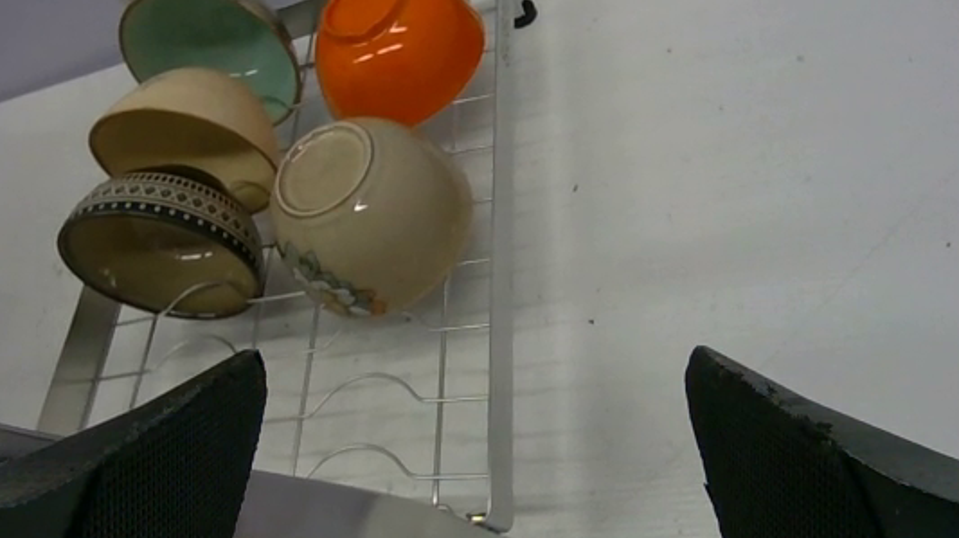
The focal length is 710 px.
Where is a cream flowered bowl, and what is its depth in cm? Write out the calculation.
Pixel: (373, 213)
Edge pixels: (293, 144), (444, 281)
Apparent size = √((444 − 293)² + (281 − 144)²) = 204 px
True size ≈ 10.8 cm
Distance from the camera = focal length × true size / apparent size = 710 × 10.8 / 204 = 37.6 cm
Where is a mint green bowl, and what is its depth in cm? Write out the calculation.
Pixel: (213, 40)
Edge pixels: (123, 15), (301, 66)
Apparent size = √((301 − 123)² + (66 − 15)²) = 185 px
True size ≈ 11.2 cm
Distance from the camera = focal length × true size / apparent size = 710 × 11.2 / 185 = 43.0 cm
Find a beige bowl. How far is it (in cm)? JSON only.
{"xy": [189, 126], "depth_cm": 39.9}
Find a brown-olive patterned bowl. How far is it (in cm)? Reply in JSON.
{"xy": [168, 243], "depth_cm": 41.7}
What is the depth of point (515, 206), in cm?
44.3
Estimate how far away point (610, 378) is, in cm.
37.2
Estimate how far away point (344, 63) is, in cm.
42.6
